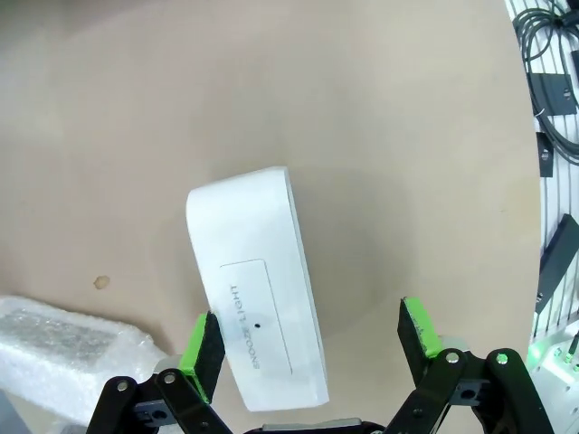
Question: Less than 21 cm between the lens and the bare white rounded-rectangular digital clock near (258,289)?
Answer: Yes.

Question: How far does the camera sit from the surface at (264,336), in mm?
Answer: The surface at (264,336) sits about 152 mm away.

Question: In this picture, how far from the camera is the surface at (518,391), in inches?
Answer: 2.6 in or so.

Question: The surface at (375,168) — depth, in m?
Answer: 0.209 m.

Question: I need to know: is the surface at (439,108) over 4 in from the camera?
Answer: Yes.

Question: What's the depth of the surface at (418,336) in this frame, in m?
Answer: That's 0.105 m.

